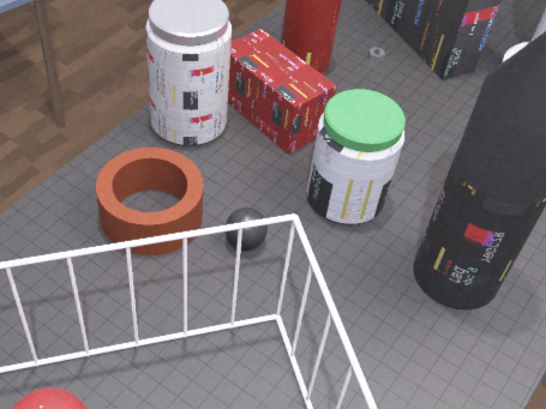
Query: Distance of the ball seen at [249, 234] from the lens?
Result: 29.1 inches.
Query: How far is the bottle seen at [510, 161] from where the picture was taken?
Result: 23.5 inches.
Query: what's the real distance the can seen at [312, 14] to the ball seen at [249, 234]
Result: 11.9 inches.
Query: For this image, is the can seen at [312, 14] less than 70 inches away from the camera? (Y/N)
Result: Y.
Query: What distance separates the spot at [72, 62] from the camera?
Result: 94.5 inches.
